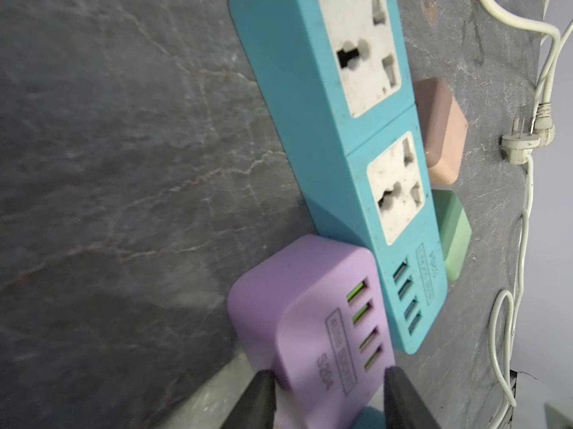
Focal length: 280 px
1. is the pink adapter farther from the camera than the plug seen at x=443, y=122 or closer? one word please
closer
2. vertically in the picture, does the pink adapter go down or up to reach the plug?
up
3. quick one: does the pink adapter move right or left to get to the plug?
right
